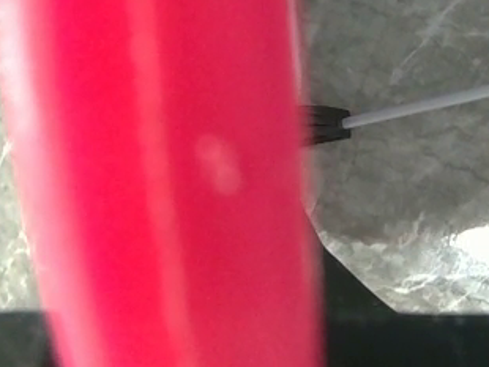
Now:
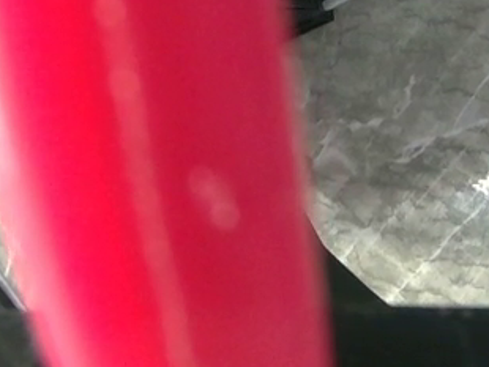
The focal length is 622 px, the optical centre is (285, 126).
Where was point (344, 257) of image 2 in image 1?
out of view
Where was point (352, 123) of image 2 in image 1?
[355, 242]
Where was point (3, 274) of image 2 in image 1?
out of view
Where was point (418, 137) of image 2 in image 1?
[420, 272]
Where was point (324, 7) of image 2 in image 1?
[342, 124]
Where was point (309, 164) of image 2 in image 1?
hidden
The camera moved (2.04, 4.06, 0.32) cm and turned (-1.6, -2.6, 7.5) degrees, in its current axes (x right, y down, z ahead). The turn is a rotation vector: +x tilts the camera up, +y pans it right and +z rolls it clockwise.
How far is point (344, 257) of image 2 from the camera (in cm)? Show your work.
In image 1: out of view, so can't triangulate
Depth ≈ 28.8 cm
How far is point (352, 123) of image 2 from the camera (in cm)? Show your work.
In image 1: (355, 242)
Lens distortion: small
Corrected for the turn = (355, 242) rotated by (1.6, 2.6, -7.5) degrees = (397, 213)
Shift in y = 213 − 123 = 90 px
Pixels from centre = 213 − 126 = 87 px
Depth = (focal length × move down − pixels from centre × move ahead) / shift = (622 × 4.06 − 87 × 0.32) / 90 = (2525.32 − 27.84) / 90 = 2497.48 / 90 = 27.7 cm
